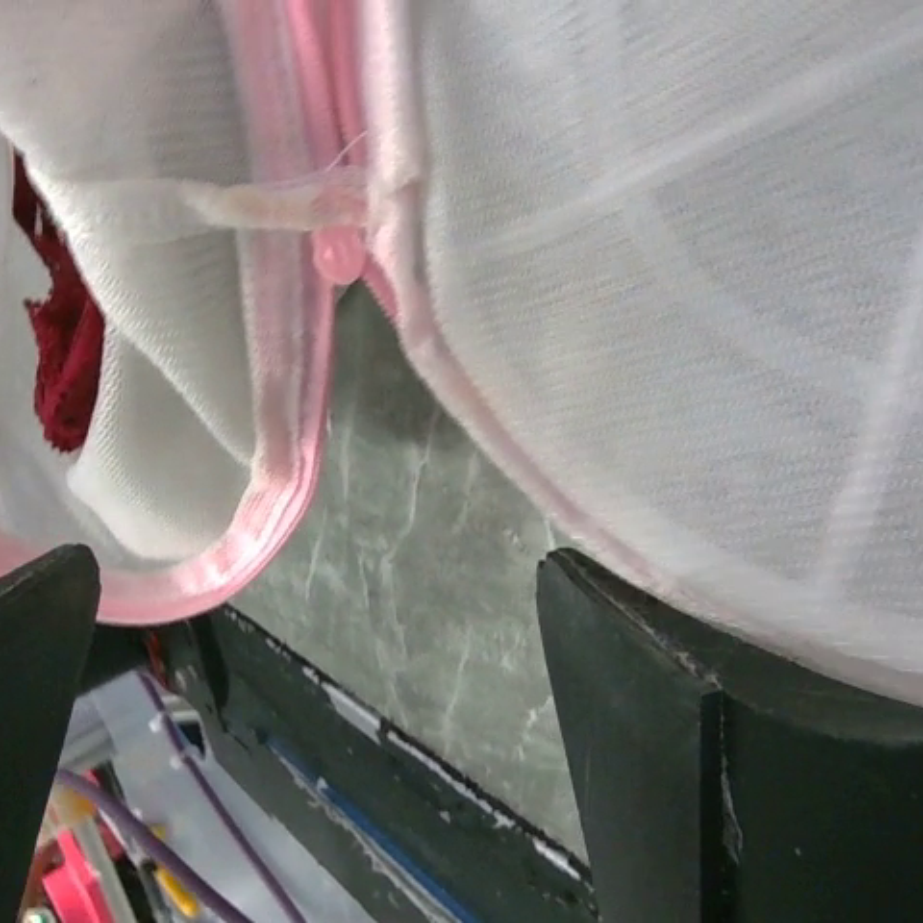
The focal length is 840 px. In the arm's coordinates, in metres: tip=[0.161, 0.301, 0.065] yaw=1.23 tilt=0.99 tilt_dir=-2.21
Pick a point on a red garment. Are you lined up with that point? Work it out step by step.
Red garment: at (66, 356)
Spot straight below the gripper: (532, 464)
Gap right in the picture ~ -0.060 m
Gap up in the picture ~ 0.021 m
Picture right, in the arm's axes = (cos(yaw), sin(yaw)) = (cos(1.23), sin(1.23)) = (0.334, 0.942)
Picture up, in the arm's axes = (-sin(yaw), cos(yaw)) = (-0.942, 0.334)
Move = gap right * picture right + gap up * picture up = -0.060 * (0.334, 0.942) + 0.021 * (-0.942, 0.334) = (-0.040, -0.050) m
New position = tip + move = (0.161, 0.301) + (-0.040, -0.050) = (0.121, 0.251) m
Length of the move = sqrt((-0.040)**2 + (-0.050)**2) = 0.064 m
Lined up (within 0.02 m)? 0.064 >= 0.02, so no
